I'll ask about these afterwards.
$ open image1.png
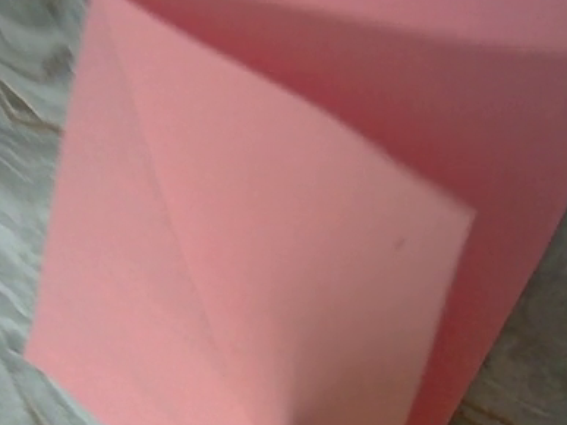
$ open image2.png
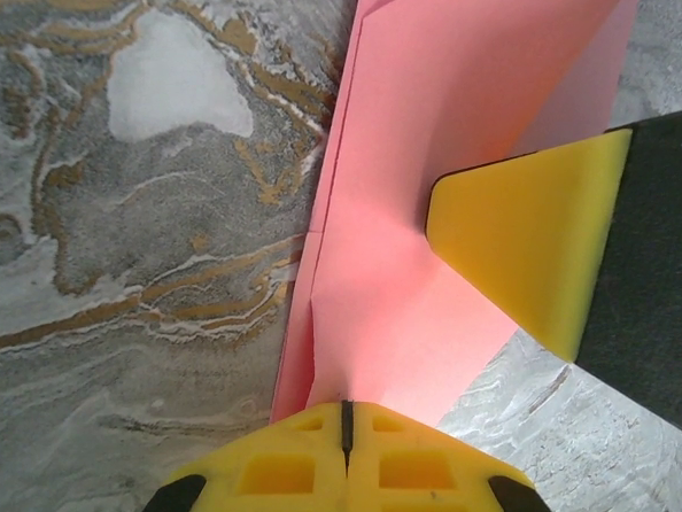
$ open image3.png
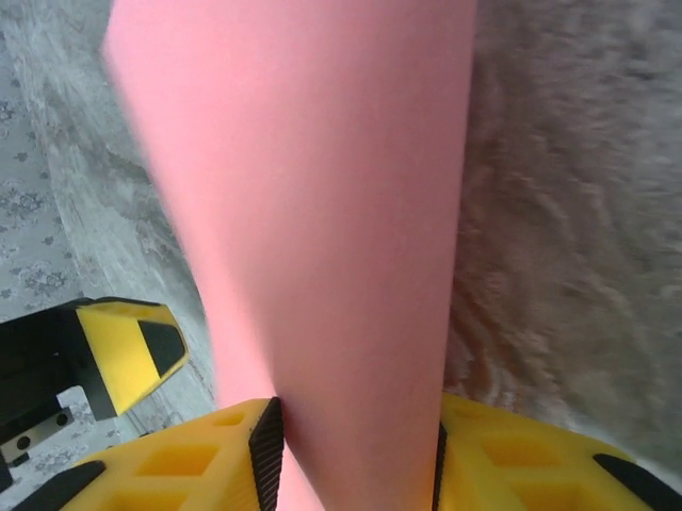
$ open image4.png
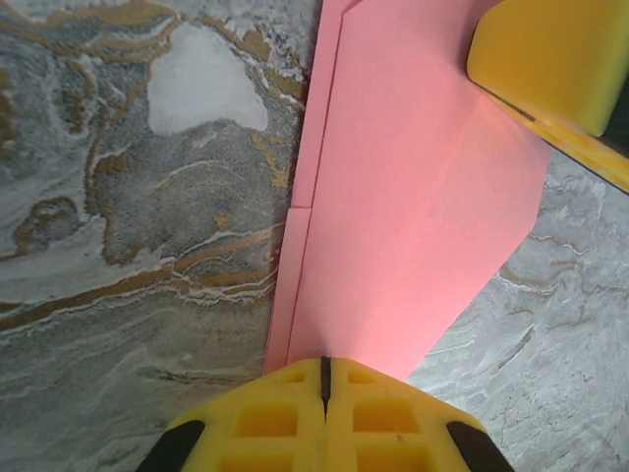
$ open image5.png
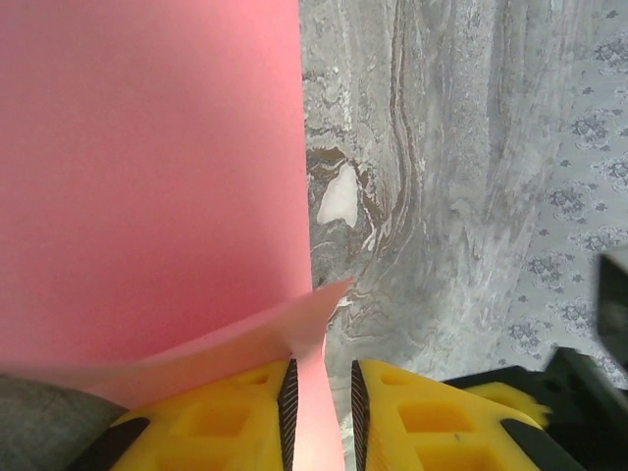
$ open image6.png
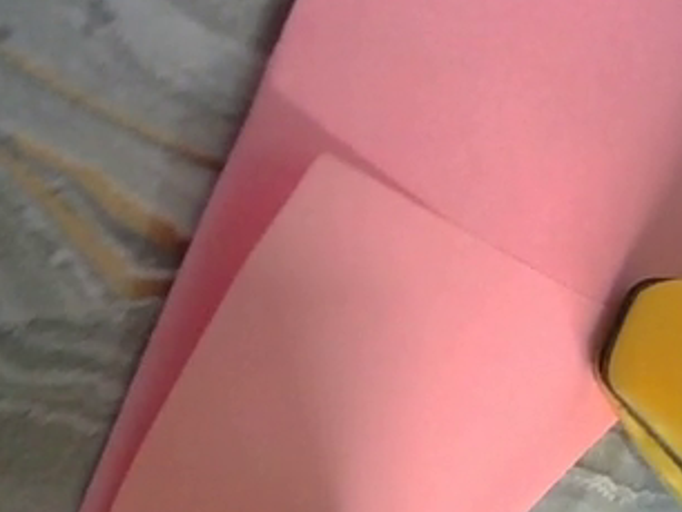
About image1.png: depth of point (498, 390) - 8.2 centimetres.
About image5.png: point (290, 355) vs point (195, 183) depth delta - 3.8 centimetres.
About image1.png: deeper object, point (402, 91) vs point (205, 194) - Point (205, 194).
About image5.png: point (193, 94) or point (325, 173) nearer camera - Point (193, 94).
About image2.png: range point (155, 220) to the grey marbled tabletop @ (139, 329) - 1.8 centimetres.
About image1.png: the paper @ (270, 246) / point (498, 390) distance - 4.2 centimetres.
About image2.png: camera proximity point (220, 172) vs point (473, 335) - Point (220, 172).
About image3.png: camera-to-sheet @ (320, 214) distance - 11.1 centimetres.
